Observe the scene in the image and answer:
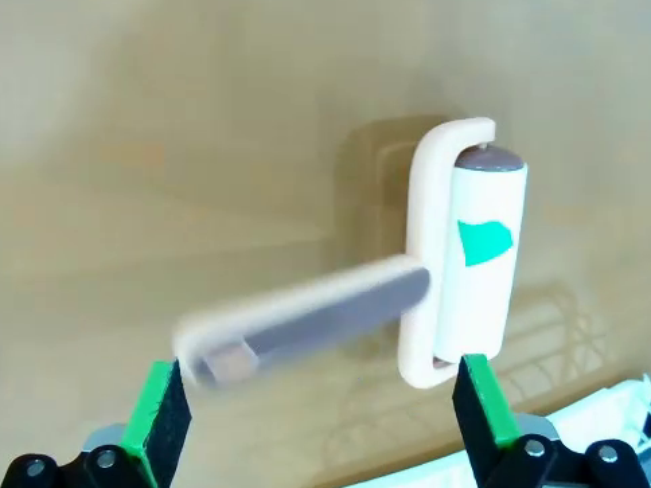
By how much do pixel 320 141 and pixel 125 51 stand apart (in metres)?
0.095

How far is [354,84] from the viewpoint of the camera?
210 mm

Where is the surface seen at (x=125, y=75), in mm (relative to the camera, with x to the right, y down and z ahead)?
(-85, -72, 188)

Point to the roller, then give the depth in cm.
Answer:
(456, 261), 21.0 cm

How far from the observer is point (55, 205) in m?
0.202

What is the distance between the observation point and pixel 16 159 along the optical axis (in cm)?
19.0

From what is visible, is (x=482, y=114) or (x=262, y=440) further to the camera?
(x=262, y=440)

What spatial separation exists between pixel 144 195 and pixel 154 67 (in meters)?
0.058

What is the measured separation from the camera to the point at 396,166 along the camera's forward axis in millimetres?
228

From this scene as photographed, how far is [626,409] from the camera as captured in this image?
345 mm

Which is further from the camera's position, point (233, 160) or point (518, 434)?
point (233, 160)

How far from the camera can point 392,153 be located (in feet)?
0.739

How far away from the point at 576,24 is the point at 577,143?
66 mm

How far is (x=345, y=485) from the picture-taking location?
0.308 metres

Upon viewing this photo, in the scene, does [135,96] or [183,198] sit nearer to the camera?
[135,96]

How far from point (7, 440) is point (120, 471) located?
243mm

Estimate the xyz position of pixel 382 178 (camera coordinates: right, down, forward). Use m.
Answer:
(0.027, -0.031, 0.229)

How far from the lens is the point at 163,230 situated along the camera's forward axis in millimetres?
218
